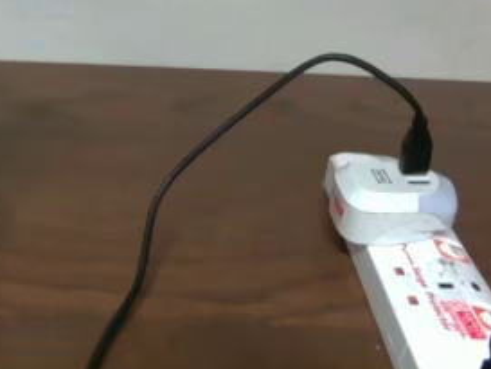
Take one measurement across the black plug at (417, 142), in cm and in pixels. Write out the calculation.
Real span ~ 3.4 cm
Endpoints: (413, 174), (421, 115)
Span in pixels = sqrt((421 - 413)**2 + (174 - 115)**2) = 60 px
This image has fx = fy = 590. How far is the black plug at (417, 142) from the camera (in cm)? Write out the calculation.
Distance = focal length * real span / span in pixels = 590 * 3.4 / 60 = 33.4 cm
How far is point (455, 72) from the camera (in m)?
0.609
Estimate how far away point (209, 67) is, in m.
0.611
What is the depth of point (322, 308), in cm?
32.8
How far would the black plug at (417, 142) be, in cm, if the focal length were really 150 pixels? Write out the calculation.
Distance = focal length * real span / span in pixels = 150 * 3.4 / 60 = 8.5 cm
